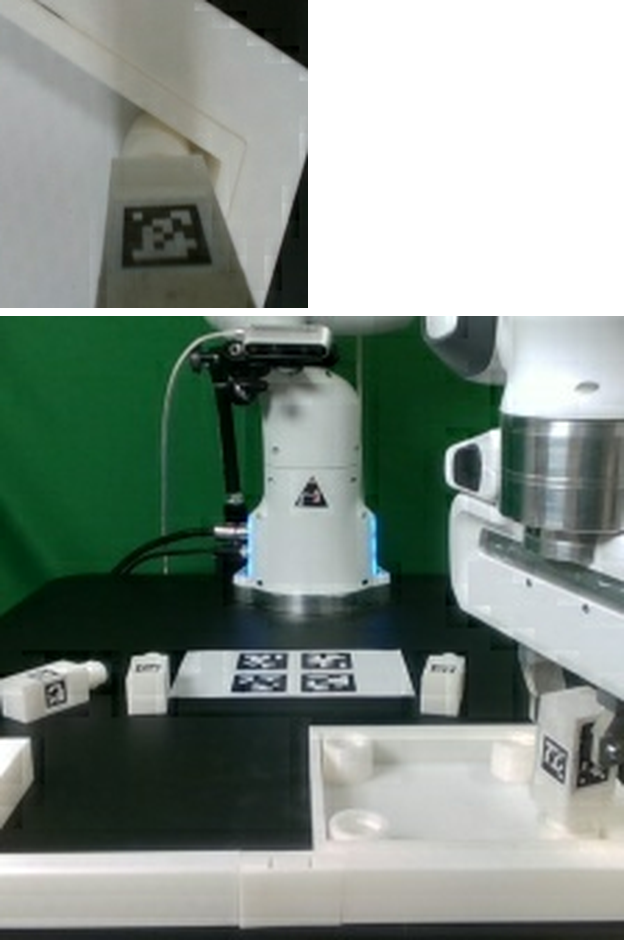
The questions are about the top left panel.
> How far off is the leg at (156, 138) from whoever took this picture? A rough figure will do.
I'd estimate 13 cm.
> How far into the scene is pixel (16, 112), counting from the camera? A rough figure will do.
I'd estimate 16 cm.
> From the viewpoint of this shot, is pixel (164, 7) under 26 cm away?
Yes
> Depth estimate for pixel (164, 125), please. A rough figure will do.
13 cm from the camera.
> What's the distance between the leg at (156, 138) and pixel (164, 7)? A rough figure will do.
Estimated: 3 cm.
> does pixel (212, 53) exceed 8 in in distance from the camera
No
